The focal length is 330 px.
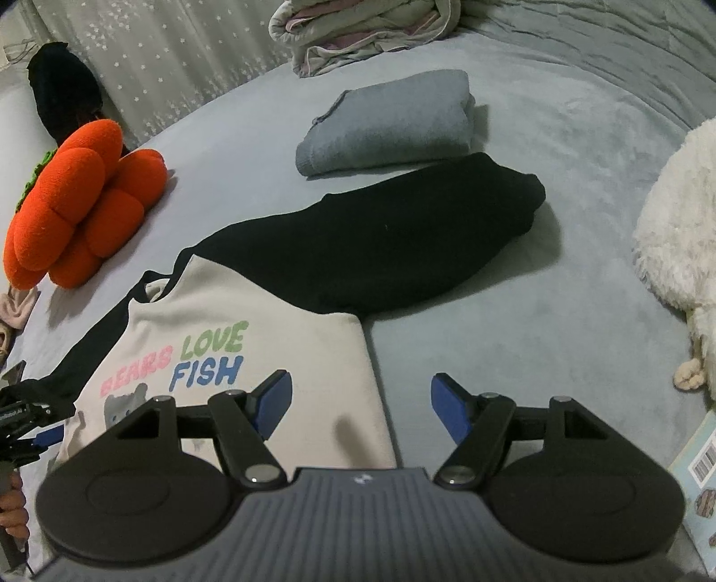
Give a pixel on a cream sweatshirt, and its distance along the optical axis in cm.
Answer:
(251, 340), 24.4 cm

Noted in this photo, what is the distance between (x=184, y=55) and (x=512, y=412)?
8.618ft

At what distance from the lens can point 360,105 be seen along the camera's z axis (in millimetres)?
347

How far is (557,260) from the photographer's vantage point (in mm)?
199

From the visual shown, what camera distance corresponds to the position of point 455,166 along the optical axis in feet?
0.82

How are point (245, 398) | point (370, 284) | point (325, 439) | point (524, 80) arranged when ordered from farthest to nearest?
point (524, 80)
point (370, 284)
point (325, 439)
point (245, 398)

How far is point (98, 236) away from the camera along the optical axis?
448 millimetres

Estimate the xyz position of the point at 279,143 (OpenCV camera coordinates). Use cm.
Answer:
(-13.4, -25.4, 49.2)

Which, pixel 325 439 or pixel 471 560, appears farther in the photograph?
pixel 325 439

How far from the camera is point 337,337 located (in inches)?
8.55

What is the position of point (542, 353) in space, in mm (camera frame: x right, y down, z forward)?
(103, 31, 168)

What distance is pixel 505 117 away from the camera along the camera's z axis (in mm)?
323

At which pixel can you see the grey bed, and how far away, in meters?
[515, 340], 0.179 meters

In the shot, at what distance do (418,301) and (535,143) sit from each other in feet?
0.72

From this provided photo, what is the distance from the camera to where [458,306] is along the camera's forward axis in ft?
0.68

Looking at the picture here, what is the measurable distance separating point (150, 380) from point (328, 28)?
2.912ft

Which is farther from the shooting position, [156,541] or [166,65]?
[166,65]

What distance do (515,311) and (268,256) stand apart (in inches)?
8.23

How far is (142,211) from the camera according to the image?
507mm
